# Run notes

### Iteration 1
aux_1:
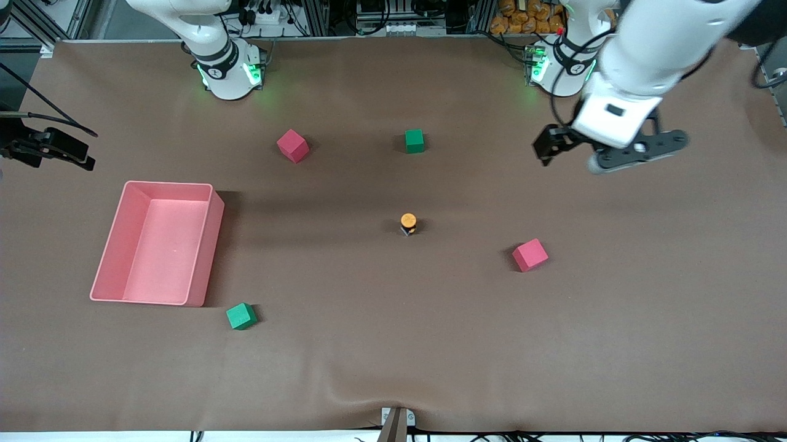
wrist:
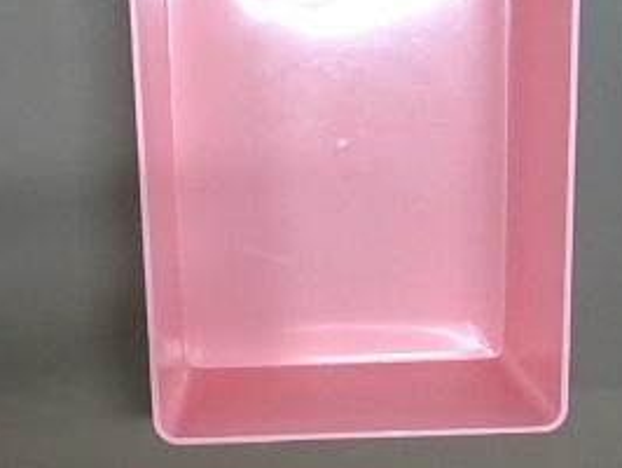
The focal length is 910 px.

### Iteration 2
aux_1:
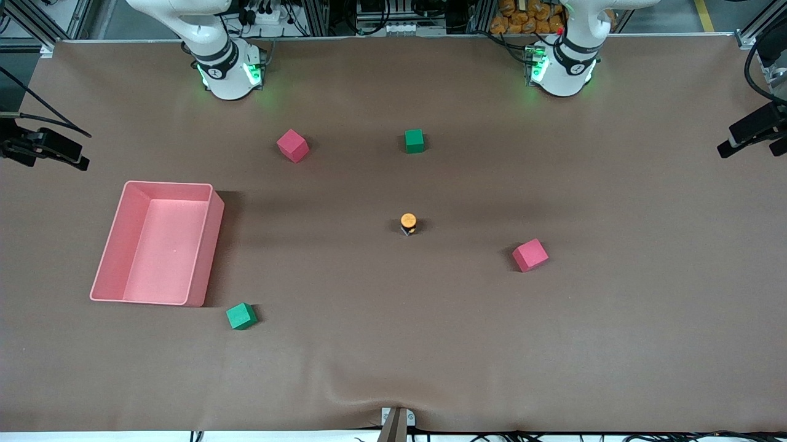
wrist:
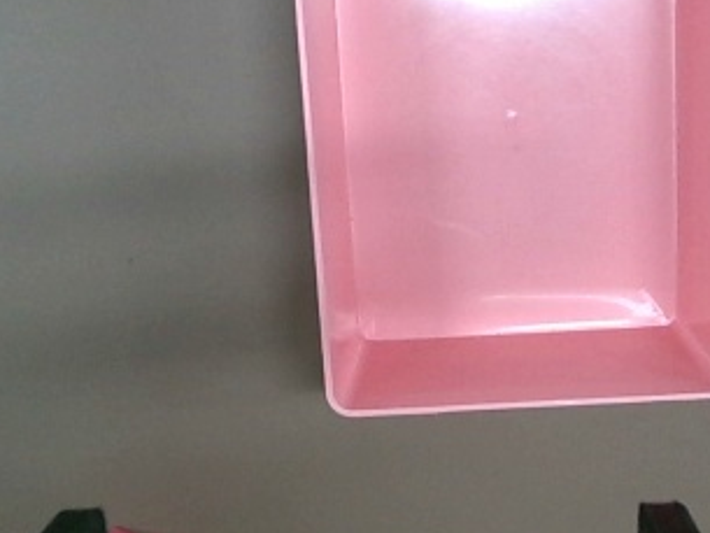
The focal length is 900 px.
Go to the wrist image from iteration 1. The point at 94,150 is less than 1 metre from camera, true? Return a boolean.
True
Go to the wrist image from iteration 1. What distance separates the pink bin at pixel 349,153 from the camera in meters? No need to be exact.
0.60 metres.
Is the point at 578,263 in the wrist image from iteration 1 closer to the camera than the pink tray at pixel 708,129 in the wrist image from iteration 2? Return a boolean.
False
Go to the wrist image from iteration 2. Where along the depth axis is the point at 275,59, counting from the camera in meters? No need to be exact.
0.59 metres.
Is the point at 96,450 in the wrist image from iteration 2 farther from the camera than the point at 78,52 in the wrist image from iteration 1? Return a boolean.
True
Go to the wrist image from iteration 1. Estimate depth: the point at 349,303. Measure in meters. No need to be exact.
0.62 metres.
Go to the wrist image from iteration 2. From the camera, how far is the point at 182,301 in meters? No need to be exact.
0.64 metres.
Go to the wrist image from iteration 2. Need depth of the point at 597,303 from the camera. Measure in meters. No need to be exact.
0.61 metres.
